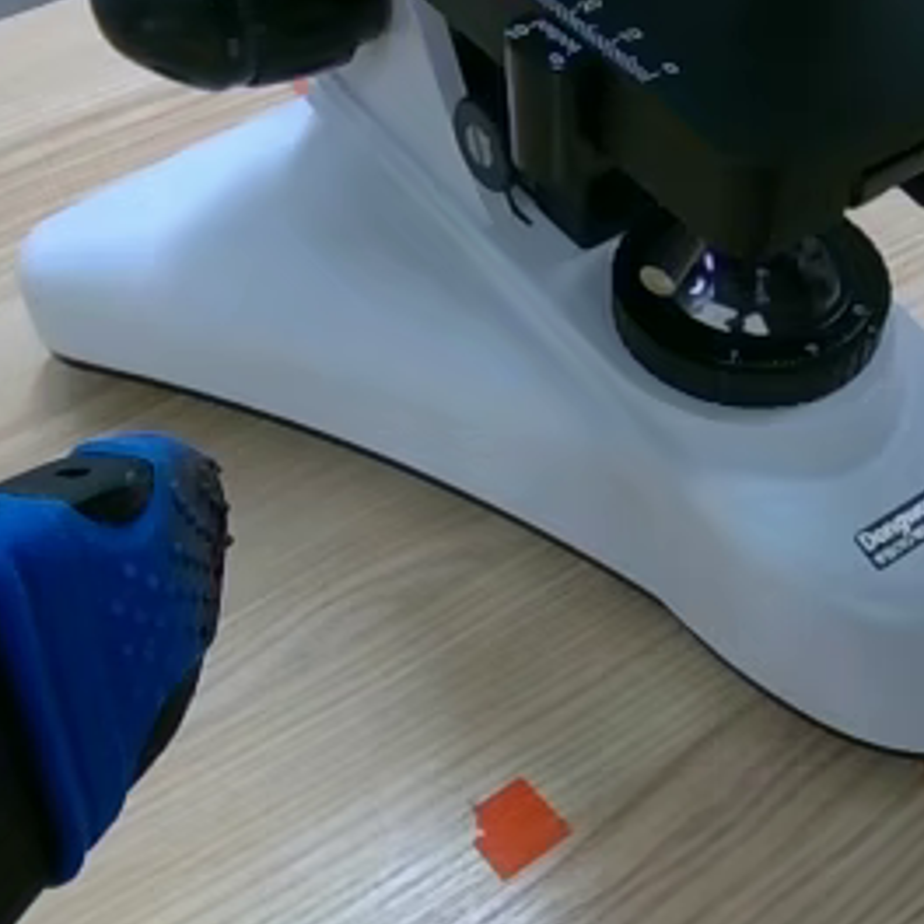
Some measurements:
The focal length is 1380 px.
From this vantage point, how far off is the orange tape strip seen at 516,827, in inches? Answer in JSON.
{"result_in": 12.7}
